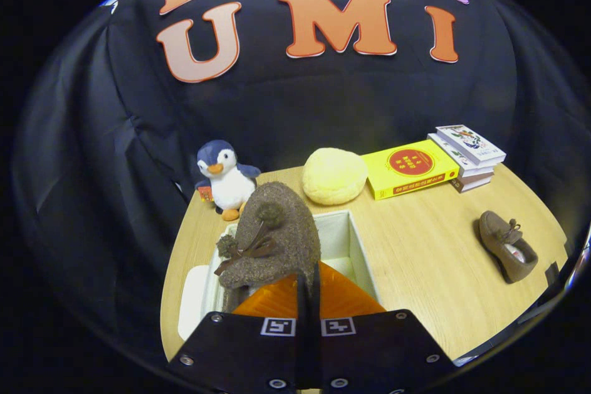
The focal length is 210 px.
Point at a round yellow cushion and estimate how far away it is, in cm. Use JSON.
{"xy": [336, 170], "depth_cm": 46.0}
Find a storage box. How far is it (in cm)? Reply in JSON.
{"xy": [341, 248], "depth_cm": 34.6}
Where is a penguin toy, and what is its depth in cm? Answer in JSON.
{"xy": [230, 175], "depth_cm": 48.0}
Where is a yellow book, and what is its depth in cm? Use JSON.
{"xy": [408, 167], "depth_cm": 52.9}
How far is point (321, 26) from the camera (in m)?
0.44
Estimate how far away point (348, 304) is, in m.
0.09
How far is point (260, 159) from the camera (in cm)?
75.7
